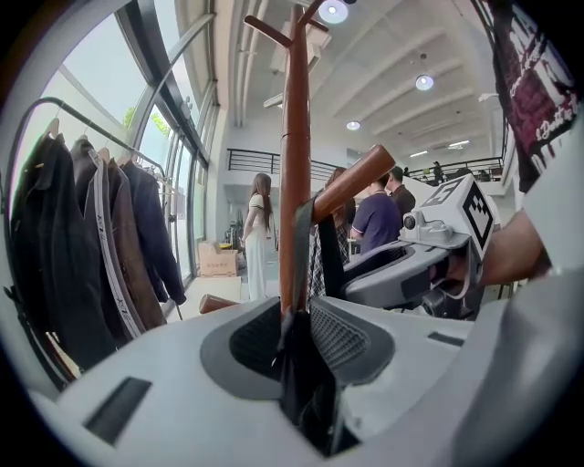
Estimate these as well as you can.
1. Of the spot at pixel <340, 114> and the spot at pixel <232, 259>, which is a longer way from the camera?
The spot at pixel <340, 114>
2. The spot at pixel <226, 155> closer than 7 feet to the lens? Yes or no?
No
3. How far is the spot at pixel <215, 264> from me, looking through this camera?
About 7.8 feet
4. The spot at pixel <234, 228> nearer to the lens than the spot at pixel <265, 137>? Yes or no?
Yes
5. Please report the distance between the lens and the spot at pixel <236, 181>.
About 13.8 feet
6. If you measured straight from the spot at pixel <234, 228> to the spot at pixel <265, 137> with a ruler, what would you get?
About 11.3 feet
